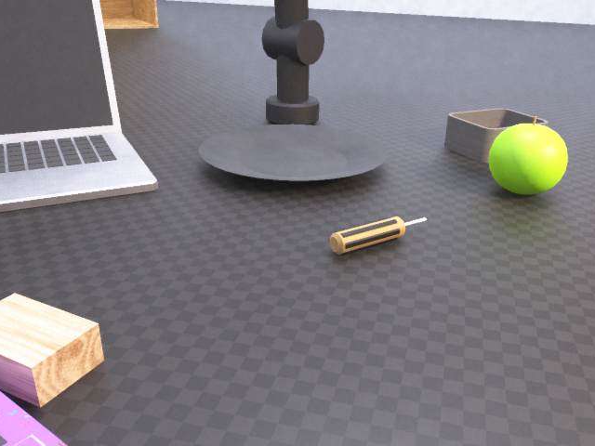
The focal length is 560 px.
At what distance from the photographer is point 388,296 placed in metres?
0.425

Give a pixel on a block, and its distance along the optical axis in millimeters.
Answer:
(27, 347), 323 millimeters

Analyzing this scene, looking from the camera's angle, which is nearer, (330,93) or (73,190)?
(73,190)

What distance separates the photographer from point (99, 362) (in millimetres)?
352

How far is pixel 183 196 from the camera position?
60.3cm

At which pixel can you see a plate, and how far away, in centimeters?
(293,152), 73.6 centimeters

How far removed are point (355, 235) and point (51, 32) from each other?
1.678 feet

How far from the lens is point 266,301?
418mm

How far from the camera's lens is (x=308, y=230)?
0.530 meters

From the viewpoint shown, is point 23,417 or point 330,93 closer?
point 23,417

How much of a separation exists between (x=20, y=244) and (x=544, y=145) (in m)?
0.511

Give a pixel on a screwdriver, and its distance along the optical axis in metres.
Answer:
(369,234), 0.488 metres

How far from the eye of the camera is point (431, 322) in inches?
15.52

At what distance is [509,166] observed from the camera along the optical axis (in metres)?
0.593

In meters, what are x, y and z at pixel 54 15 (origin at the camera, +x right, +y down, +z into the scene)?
(-0.309, -0.265, 0.739)

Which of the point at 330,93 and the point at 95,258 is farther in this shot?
the point at 330,93

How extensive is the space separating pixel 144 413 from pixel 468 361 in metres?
0.197

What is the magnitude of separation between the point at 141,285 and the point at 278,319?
0.374 feet

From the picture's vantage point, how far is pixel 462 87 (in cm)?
119.4

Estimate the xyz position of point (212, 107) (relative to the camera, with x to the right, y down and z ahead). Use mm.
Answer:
(-144, -198, 974)
